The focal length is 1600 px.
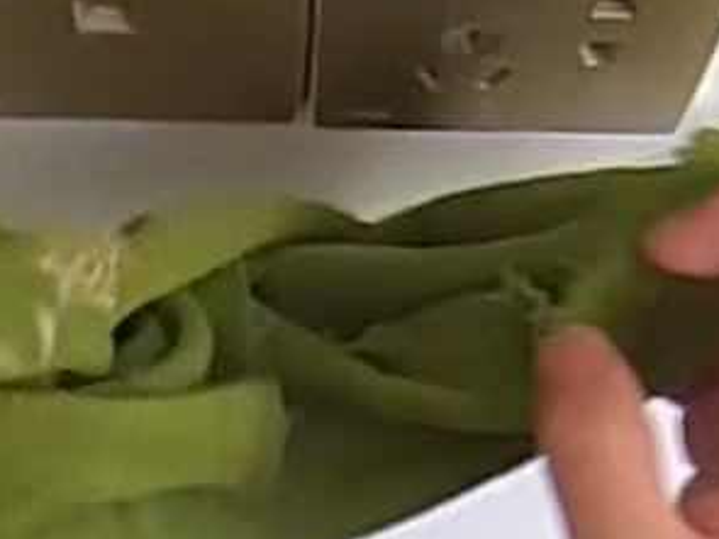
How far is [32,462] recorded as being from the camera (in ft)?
1.010

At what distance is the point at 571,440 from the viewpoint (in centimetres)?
30.5

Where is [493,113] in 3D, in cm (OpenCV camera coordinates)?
(3.0, -3.5, 37.4)

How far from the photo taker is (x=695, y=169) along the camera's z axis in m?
0.313

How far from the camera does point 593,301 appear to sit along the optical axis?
31.7 cm

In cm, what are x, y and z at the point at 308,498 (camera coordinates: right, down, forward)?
(-1.2, 5.1, 35.8)

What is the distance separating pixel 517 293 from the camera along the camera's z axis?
0.327 meters

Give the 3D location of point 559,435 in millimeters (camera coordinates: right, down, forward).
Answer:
(37, 31, 306)

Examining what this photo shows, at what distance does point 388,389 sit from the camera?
35.2 centimetres

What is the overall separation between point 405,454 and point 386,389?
1.8cm

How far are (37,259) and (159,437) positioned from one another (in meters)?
0.054

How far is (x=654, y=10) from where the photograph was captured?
339mm

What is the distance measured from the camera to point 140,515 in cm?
34.4

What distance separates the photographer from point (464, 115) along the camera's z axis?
0.375 metres
